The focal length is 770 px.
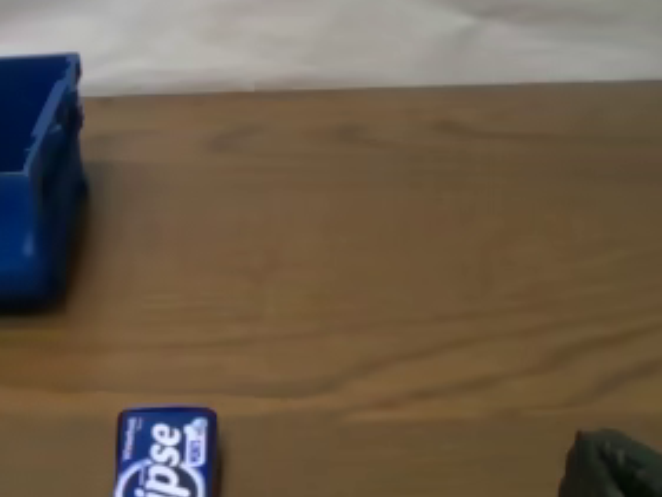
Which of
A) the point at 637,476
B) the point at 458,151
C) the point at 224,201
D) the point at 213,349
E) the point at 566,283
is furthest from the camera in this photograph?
the point at 458,151

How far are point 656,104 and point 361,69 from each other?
214 mm

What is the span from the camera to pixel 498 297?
397mm

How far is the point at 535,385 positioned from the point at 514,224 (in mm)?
128

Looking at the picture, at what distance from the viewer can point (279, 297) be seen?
39.1 centimetres

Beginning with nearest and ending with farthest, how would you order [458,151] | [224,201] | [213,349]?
[213,349] < [224,201] < [458,151]

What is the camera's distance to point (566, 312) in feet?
1.283

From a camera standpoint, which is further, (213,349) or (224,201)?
(224,201)

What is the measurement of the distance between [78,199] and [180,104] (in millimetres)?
160

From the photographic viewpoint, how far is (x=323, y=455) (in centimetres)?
30.7

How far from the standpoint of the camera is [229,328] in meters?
0.369

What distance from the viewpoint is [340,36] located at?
0.557 meters

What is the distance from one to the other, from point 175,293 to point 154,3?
0.239 meters

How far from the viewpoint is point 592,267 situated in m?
0.422

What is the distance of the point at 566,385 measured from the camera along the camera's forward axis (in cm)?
34.9

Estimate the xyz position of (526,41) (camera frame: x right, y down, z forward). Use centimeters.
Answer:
(14.2, -15.4, 58.7)

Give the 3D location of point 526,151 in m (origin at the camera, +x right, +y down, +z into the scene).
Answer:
(0.126, -0.064, 0.529)

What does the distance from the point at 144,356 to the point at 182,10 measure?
281 mm

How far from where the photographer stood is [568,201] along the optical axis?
18.82 inches

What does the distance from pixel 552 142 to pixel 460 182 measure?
0.284 ft

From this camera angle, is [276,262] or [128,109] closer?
[276,262]

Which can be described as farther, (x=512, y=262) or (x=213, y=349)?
(x=512, y=262)

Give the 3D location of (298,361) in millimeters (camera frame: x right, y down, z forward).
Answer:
(-16, 50, 352)
